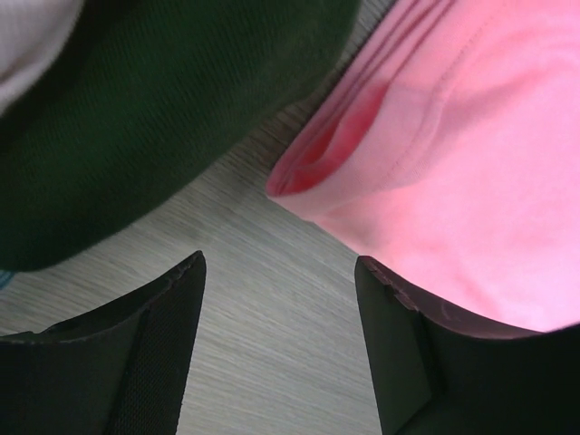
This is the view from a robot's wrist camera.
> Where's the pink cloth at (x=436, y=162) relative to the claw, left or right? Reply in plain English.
With the gripper as reference, the pink cloth at (x=436, y=162) sits to the right.
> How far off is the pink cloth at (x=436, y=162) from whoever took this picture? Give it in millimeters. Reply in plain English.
In camera coordinates, the pink cloth at (x=436, y=162) has a depth of 161 mm.
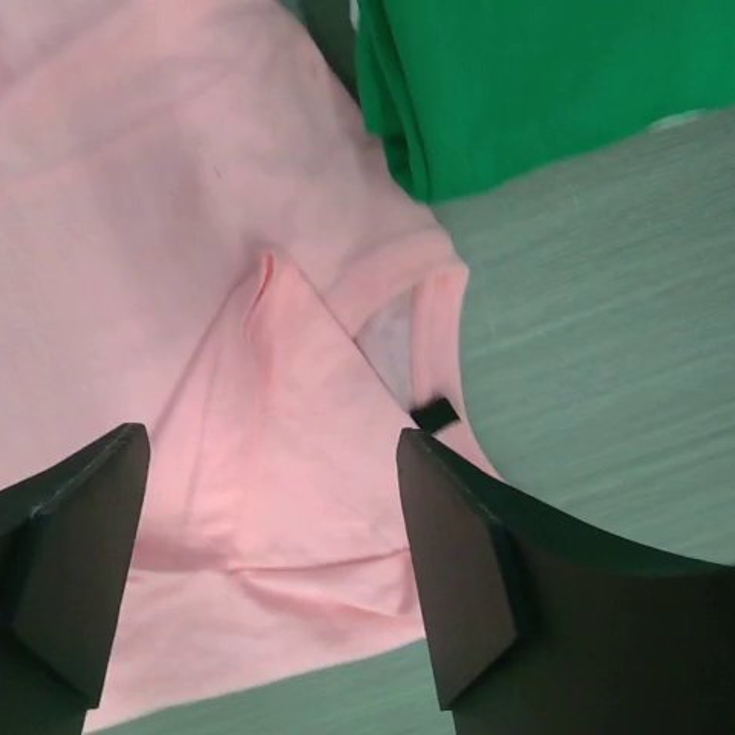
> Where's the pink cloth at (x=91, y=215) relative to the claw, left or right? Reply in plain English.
With the gripper as reference, the pink cloth at (x=91, y=215) sits to the left.
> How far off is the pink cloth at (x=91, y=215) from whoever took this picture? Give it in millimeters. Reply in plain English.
In camera coordinates, the pink cloth at (x=91, y=215) has a depth of 268 mm.
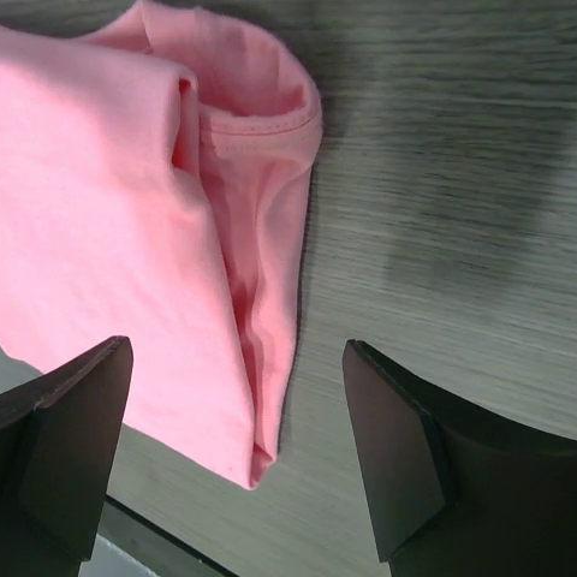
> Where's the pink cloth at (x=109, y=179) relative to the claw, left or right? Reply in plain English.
With the gripper as reference, the pink cloth at (x=109, y=179) sits to the left.
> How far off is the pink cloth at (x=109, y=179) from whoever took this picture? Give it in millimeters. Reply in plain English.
In camera coordinates, the pink cloth at (x=109, y=179) has a depth of 158 mm.
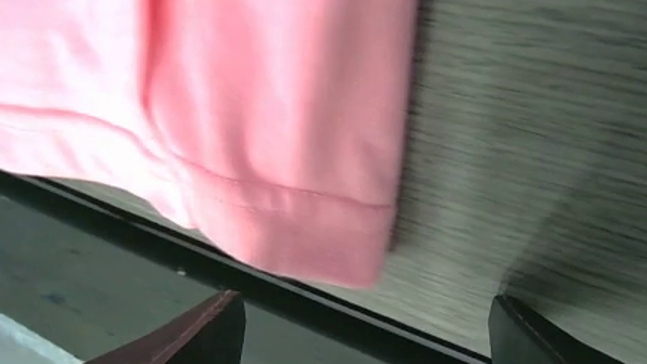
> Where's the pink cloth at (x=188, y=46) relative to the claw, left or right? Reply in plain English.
With the gripper as reference, the pink cloth at (x=188, y=46) sits to the left.
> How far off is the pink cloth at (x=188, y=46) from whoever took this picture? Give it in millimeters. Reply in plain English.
In camera coordinates, the pink cloth at (x=188, y=46) has a depth of 138 mm.
